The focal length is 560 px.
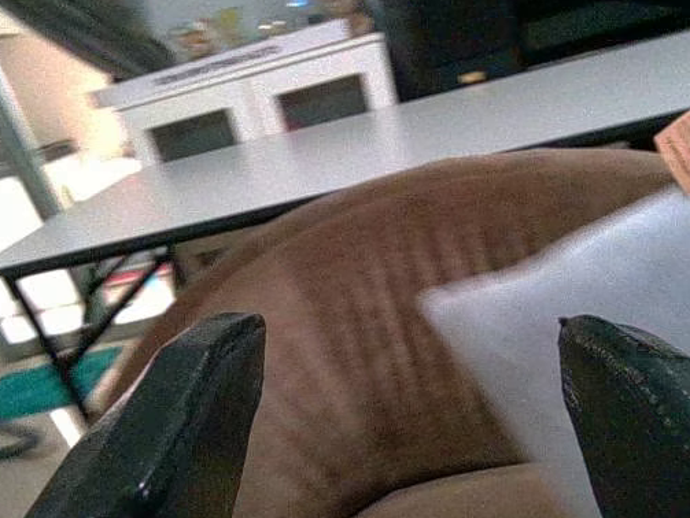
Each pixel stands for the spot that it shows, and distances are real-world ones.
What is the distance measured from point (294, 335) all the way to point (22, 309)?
0.58 metres

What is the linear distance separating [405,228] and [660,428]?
607mm

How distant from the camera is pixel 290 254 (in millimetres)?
677

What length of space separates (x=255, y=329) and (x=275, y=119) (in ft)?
4.40

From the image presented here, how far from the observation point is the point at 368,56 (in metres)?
1.32

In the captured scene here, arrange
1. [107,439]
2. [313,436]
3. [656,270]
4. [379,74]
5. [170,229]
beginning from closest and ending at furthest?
[107,439] → [656,270] → [313,436] → [170,229] → [379,74]

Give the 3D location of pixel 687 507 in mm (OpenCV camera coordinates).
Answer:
(41, 29, 62)

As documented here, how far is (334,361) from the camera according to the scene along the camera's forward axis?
644 mm

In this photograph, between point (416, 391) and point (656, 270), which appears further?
point (416, 391)

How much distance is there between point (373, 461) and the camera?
0.66 metres

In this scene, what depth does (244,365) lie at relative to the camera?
89 millimetres

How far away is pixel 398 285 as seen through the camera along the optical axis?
0.66m

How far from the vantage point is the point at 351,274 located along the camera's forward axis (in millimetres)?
662

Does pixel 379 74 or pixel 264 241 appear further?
pixel 379 74

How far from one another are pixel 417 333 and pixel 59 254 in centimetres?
58.5

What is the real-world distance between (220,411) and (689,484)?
2.32 inches

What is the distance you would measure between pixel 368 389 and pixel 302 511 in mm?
153

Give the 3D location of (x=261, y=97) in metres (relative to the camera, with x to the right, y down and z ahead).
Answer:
(-0.201, -0.390, 1.369)

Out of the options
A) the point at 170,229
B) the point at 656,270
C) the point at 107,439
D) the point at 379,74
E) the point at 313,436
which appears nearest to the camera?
the point at 107,439

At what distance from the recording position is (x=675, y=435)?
6.5cm

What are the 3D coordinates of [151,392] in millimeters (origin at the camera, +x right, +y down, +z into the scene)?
(-24, 17, 71)

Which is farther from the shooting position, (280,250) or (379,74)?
(379,74)

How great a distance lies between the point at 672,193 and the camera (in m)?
0.22
